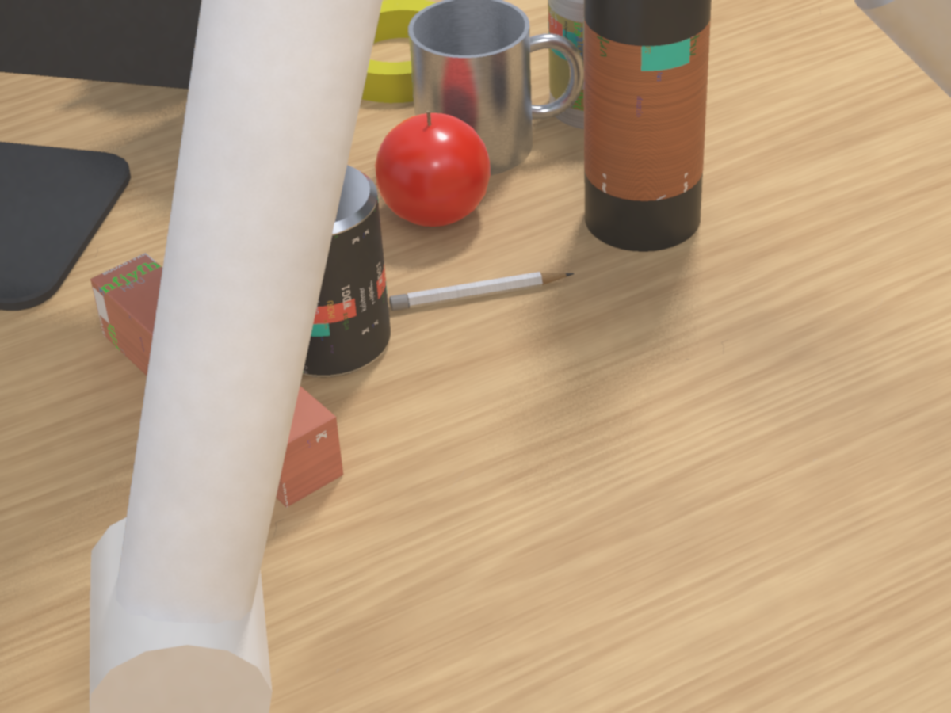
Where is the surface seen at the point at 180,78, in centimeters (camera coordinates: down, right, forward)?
(-16.7, -17.7, 105.3)

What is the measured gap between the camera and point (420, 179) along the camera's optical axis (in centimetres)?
110.6

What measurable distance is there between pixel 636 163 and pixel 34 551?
0.426 meters

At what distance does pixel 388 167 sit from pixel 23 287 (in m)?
0.242

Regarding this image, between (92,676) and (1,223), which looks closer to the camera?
(92,676)

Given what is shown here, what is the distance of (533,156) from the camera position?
1209 millimetres

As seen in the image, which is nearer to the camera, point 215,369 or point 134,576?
point 215,369

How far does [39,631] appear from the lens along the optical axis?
89.8 cm

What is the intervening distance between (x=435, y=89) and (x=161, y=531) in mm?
586

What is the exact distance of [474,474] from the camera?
972 millimetres

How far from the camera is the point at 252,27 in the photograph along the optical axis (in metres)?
0.504

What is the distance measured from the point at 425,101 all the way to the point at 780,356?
0.996 ft

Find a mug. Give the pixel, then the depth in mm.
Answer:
(486, 78), 1144 mm

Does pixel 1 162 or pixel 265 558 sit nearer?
pixel 265 558

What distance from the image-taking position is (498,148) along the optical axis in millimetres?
1182

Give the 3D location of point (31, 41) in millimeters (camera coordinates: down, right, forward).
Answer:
(-191, -269, 1062)

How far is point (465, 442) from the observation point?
3.256 ft

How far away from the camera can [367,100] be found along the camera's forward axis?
4.177ft
